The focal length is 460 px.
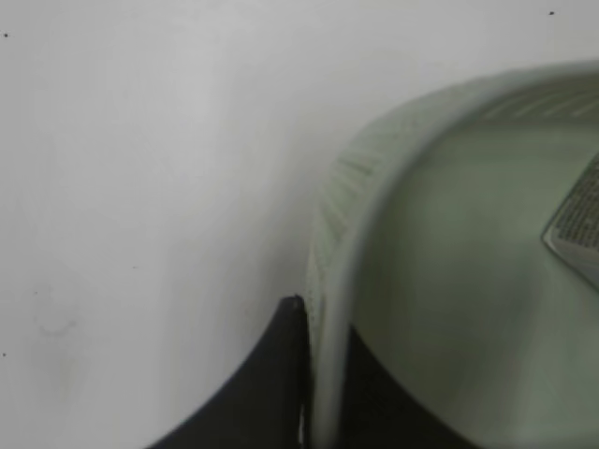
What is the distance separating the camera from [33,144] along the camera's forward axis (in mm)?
203

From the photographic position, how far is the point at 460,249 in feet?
0.65

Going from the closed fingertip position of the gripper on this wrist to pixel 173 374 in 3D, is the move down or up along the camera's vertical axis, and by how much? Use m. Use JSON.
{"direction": "down", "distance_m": 0.049}

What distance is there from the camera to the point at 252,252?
22.0cm

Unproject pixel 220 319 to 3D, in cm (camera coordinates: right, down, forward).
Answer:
(-3.8, 5.3, 22.3)

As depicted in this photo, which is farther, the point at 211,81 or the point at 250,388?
the point at 211,81

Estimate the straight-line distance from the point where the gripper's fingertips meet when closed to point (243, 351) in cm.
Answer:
11.7

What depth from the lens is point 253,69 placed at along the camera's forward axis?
20.9 cm

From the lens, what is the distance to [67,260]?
213 mm

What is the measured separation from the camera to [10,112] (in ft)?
0.66

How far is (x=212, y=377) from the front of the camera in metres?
0.23

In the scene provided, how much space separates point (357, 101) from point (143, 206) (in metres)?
0.11

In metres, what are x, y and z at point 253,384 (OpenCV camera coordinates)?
(-0.008, 0.030, 0.079)

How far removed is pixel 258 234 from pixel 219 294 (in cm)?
3.5

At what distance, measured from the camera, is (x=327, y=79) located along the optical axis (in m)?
0.21

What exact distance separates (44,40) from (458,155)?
7.16 inches

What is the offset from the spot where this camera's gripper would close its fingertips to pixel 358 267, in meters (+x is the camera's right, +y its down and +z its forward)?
(0.023, -0.007, 0.073)

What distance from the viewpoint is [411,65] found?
0.22 metres

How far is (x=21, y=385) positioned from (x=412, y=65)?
240mm

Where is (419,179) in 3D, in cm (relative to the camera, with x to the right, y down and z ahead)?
(5.1, -1.3, 19.5)

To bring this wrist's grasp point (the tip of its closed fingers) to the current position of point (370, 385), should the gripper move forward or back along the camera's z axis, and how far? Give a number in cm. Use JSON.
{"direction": "back", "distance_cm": 4.2}

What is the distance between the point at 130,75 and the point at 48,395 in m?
0.16

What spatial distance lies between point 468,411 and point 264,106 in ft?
0.54

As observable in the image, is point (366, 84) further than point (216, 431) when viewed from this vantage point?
Yes

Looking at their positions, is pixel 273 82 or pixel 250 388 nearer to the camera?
pixel 250 388
